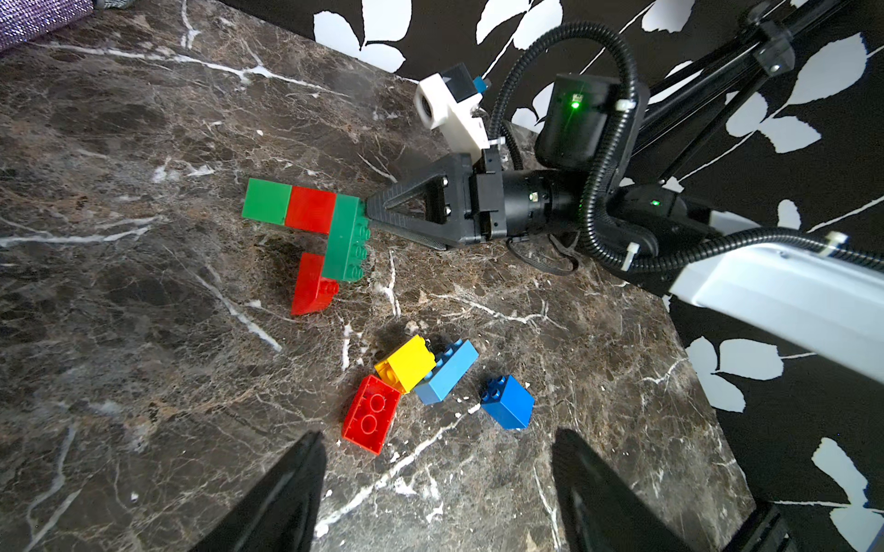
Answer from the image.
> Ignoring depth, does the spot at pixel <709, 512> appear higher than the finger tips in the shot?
No
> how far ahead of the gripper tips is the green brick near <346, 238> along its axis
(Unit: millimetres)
156 mm
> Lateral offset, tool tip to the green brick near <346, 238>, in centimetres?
Left 6.6 cm
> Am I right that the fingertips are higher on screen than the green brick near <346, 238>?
No
